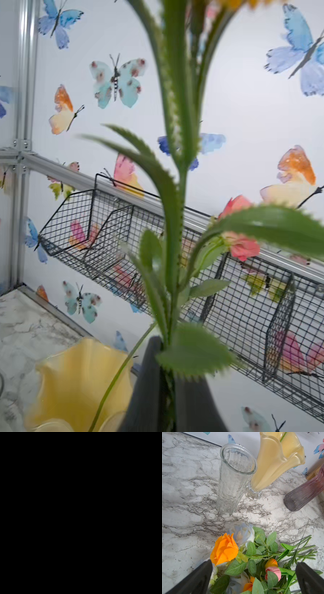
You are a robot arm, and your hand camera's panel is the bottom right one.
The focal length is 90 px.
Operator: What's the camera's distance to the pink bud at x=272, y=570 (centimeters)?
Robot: 22.7
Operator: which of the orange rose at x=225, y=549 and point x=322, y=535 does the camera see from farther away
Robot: point x=322, y=535
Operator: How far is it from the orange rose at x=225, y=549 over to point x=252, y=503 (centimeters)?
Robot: 24.6
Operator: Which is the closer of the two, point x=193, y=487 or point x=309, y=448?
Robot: point x=193, y=487
